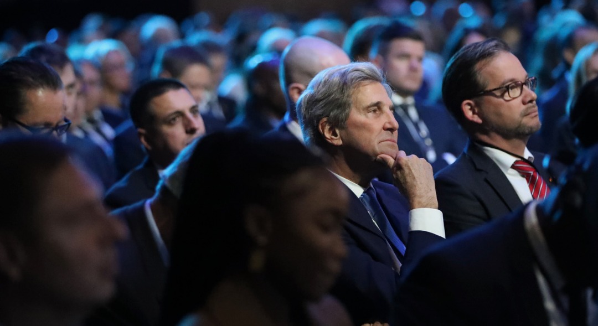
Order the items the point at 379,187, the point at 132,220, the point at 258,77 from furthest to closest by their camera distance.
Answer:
the point at 258,77 → the point at 379,187 → the point at 132,220

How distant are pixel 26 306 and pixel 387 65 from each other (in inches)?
327

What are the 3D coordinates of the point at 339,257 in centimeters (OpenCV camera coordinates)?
(10, 23, 408)

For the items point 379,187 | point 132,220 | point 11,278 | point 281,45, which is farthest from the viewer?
point 281,45

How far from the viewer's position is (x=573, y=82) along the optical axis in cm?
1092

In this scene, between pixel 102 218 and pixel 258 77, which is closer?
pixel 102 218

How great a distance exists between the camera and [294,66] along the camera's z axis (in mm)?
9974

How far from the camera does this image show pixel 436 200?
682 cm

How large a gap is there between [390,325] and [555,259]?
3.02 feet

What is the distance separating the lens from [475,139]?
26.0 ft

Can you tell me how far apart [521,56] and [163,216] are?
12333 millimetres

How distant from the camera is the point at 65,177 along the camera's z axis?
3756 millimetres

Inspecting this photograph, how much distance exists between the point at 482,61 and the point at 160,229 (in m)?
2.43

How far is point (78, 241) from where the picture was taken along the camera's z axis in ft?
12.0

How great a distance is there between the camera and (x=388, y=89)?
7.63m

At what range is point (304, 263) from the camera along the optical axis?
4002 mm

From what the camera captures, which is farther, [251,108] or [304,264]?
[251,108]

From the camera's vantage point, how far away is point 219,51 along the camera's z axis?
55.3ft

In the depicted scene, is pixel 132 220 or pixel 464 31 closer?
pixel 132 220

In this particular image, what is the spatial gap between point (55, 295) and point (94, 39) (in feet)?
59.6

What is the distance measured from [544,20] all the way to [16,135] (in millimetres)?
17159

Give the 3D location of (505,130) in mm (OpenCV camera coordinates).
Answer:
(959, -151, 7754)

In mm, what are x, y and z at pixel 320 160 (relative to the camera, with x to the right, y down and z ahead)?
(55, -7, 4241)
